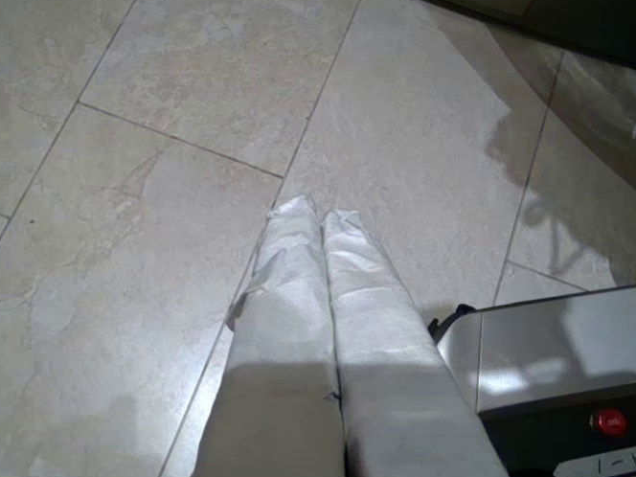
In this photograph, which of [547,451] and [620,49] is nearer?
[547,451]

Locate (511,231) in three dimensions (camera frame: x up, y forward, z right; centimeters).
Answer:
(1.0, 93.1, 27.6)

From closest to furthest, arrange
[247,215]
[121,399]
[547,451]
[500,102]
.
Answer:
1. [547,451]
2. [121,399]
3. [247,215]
4. [500,102]

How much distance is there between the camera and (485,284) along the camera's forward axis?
899 millimetres

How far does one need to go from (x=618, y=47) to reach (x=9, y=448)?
105.2 centimetres

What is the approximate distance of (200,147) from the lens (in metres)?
0.924

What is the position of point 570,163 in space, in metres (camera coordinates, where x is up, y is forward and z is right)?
(0.113, 0.978, 0.377)

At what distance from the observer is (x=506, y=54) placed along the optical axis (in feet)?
3.393

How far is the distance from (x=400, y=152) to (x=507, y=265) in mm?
226

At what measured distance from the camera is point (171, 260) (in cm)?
86.1

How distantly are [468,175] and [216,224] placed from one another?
38.1 cm

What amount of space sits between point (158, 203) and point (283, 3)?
0.402 m

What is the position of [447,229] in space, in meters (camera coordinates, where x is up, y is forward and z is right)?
(0.013, 0.922, 0.184)

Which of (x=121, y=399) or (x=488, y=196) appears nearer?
(x=121, y=399)

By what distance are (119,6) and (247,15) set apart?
0.209 m

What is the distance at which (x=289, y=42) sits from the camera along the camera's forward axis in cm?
100.2

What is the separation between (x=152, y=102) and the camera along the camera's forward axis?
3.084 feet

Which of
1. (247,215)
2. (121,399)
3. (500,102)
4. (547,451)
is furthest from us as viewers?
(500,102)

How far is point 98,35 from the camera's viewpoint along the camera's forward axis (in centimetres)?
96.8

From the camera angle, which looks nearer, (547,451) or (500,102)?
(547,451)

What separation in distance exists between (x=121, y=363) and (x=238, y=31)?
0.552 metres

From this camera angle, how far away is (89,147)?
90.3 cm

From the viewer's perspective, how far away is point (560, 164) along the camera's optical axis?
976 millimetres
